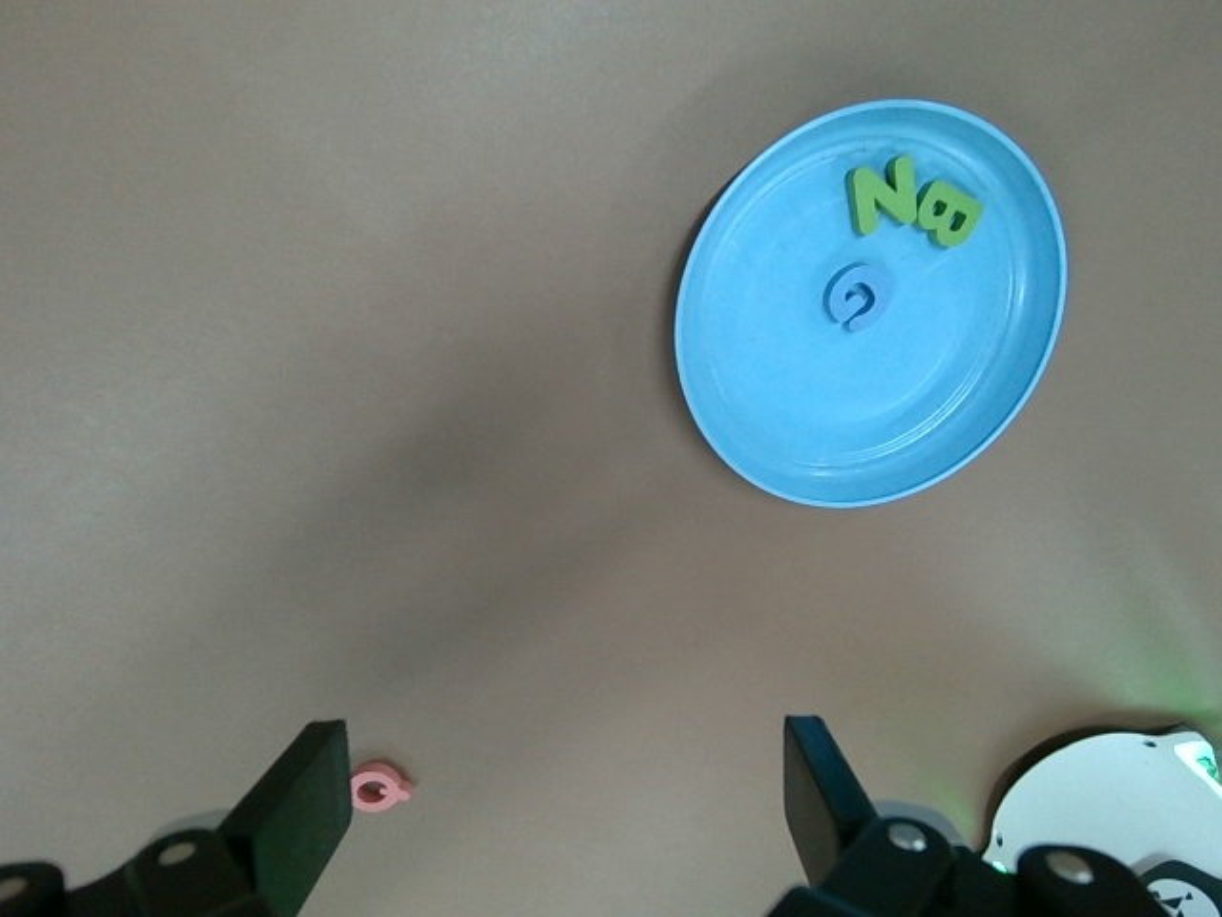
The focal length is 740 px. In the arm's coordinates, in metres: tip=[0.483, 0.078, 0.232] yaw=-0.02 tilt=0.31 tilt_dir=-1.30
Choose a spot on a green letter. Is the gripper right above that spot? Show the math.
Green letter: pixel (871, 195)
Spot straight below the gripper: (545, 394)
Gap right in the image ≈ 0.158 m
Gap up in the image ≈ 0.094 m
Image right, in the arm's axes = (cos(yaw), sin(yaw)) = (cos(-0.02), sin(-0.02)) = (1.000, -0.020)
Image up, in the arm's axes = (-sin(yaw), cos(yaw)) = (0.020, 1.000)
Move = gap right × image right + gap up × image up = 0.158 × (1.000, -0.020) + 0.094 × (0.020, 1.000) = (0.160, 0.091) m
New position = tip + move = (0.483, 0.078) + (0.160, 0.091) = (0.643, 0.169) m
Length of the move = √(0.160² + 0.091²) = 0.184 m
Lined up (within 0.02 m)? 0.184 ≥ 0.02, so no
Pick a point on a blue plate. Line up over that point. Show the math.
Blue plate: pixel (860, 352)
Spot straight below the gripper: (545, 394)
Gap right in the image ≈ 0.165 m
Gap up in the image ≈ 0.016 m
Image right, in the arm's axes = (cos(yaw), sin(yaw)) = (cos(-0.02), sin(-0.02)) = (1.000, -0.020)
Image up, in the arm's axes = (-sin(yaw), cos(yaw)) = (0.020, 1.000)
Move = gap right × image right + gap up × image up = 0.165 × (1.000, -0.020) + 0.016 × (0.020, 1.000) = (0.165, 0.013) m
New position = tip + move = (0.483, 0.078) + (0.165, 0.013) = (0.648, 0.091) m
Length of the move = √(0.165² + 0.013²) = 0.166 m
Lined up before moving (within 0.02 m)? 0.166 ≥ 0.02, so no
